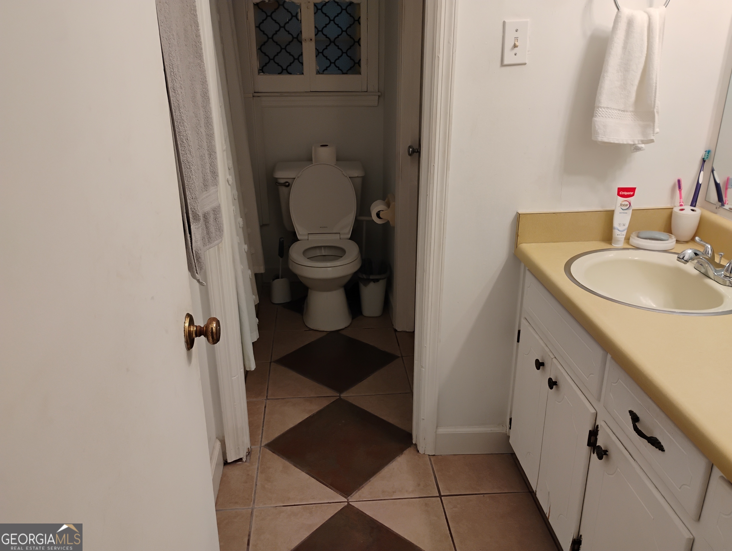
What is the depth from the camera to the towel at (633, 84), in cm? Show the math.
Edge pixels: (631, 9), (623, 143)
Physical size across the line of sight ≈ 37.1 cm
Size in the image = √((631 - 623)² + (143 - 9)²) = 134 px
Focal length ≈ 590 px
Distance from the camera = focal length · physical size / size in the image = 590 · 37.1 / 134 = 163.4 cm
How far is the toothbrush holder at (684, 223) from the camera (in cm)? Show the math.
Edge pixels: (685, 205), (685, 241)
Physical size across the line of sight ≈ 10.9 cm
Size in the image = 241 - 205 = 36 px
Distance from the camera = focal length · physical size / size in the image = 590 · 10.9 / 36 = 178.6 cm
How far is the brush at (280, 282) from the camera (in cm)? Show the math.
Edge pixels: (281, 237), (281, 303)
Physical size across the line of sight ≈ 37.0 cm
Size in the image = 303 - 237 = 66 px
Distance from the camera = focal length · physical size / size in the image = 590 · 37.0 / 66 = 330.8 cm
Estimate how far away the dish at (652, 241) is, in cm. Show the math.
Edge pixels: (629, 238), (675, 242)
Physical size across the line of sight ≈ 14.0 cm
Size in the image = √((675 - 629)² + (242 - 238)²) = 46 px
Distance from the camera = focal length · physical size / size in the image = 590 · 14.0 / 46 = 179.6 cm
